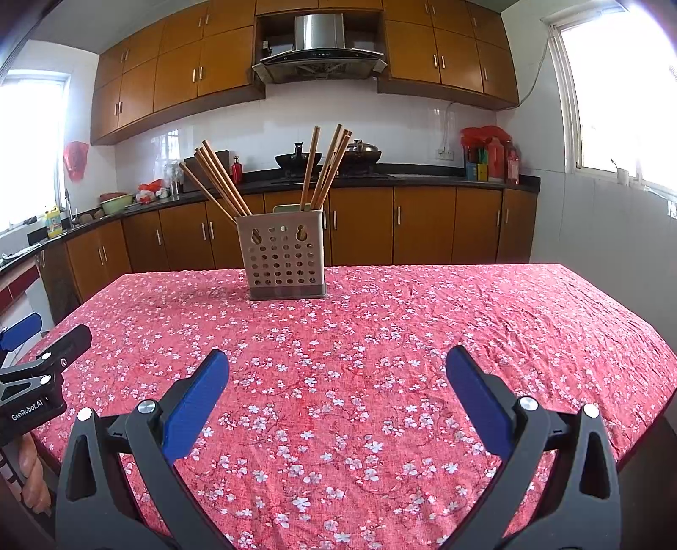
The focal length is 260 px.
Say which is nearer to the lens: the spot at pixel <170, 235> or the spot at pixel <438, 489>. the spot at pixel <438, 489>
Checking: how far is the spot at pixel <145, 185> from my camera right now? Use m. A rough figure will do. 1.7 m
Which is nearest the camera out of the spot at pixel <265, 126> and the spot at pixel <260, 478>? the spot at pixel <260, 478>
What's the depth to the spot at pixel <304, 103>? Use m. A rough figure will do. 1.7 m
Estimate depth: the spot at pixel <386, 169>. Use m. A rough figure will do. 1.9 m
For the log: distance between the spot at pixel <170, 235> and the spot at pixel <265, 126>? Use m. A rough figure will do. 1.1 m
